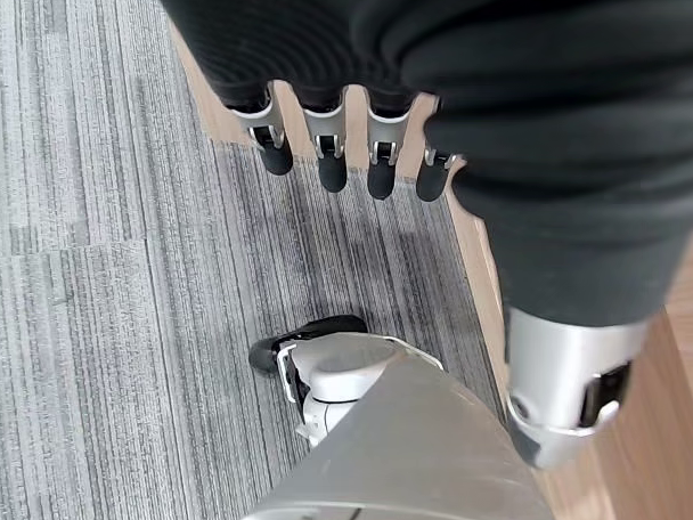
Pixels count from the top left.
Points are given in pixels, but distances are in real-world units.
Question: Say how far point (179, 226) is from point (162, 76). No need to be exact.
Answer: Approximately 10 in.

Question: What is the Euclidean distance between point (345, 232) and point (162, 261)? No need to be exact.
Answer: Approximately 11 in.

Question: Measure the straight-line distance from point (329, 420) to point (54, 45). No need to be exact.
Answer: Approximately 28 in.

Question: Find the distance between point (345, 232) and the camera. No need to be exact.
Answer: Approximately 24 in.

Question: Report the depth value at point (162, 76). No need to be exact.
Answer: Approximately 24 in.

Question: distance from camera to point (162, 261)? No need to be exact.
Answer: Approximately 21 in.

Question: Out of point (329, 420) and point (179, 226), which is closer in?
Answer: Point (329, 420).

